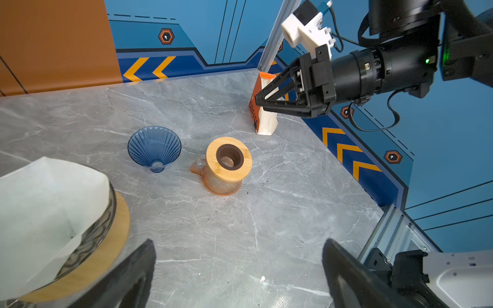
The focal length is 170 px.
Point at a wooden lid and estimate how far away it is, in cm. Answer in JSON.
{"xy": [226, 146], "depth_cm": 37.1}
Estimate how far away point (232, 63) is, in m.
0.73
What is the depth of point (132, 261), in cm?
7.6
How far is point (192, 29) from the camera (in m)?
0.53
